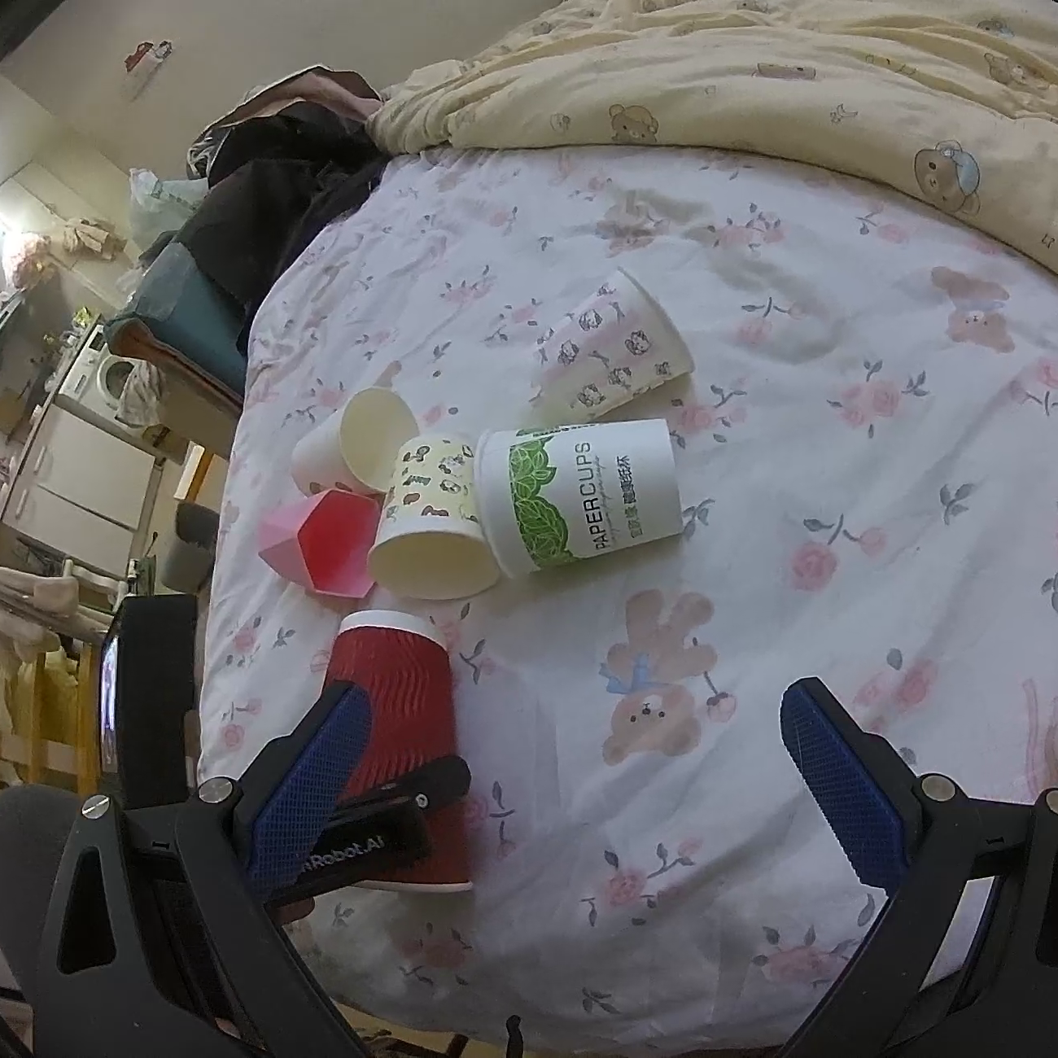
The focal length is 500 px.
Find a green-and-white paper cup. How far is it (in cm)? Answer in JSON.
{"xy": [566, 494], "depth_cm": 20.2}
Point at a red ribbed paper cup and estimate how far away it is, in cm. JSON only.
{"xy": [394, 655], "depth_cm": 21.5}
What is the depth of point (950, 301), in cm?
19.7
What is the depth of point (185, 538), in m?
1.193
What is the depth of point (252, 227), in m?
0.579
